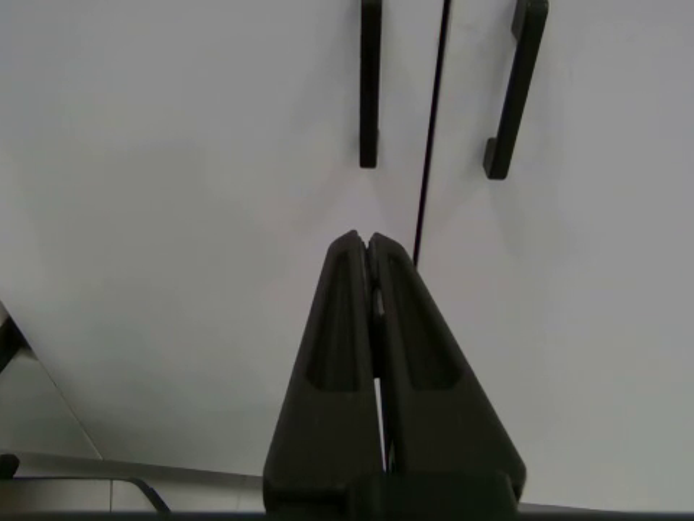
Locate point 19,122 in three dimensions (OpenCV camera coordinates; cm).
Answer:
(-22.4, -9.5, 31.0)

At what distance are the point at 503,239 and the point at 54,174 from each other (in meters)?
0.34

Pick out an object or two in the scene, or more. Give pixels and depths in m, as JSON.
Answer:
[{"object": "white cabinet doors", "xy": [164, 217], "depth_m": 0.354}]

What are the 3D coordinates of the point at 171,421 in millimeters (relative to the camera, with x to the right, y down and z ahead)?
(-207, 190, 540)

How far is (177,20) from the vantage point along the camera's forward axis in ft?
0.87

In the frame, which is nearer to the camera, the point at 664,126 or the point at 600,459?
the point at 664,126

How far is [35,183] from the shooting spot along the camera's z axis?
1.117ft

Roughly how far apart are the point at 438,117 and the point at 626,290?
0.21 meters

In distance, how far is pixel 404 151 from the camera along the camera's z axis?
0.31 meters

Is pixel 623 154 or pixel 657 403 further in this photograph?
pixel 657 403

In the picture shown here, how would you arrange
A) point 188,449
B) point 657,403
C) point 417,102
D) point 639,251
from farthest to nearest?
point 188,449, point 657,403, point 639,251, point 417,102

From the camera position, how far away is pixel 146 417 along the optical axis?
540mm

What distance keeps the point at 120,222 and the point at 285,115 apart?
0.16 metres

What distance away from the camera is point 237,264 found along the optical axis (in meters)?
0.38

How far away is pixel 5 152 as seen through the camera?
32.5cm

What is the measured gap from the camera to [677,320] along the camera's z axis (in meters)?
0.39

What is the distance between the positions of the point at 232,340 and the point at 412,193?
226 millimetres

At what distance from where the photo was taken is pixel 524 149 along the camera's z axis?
305 mm
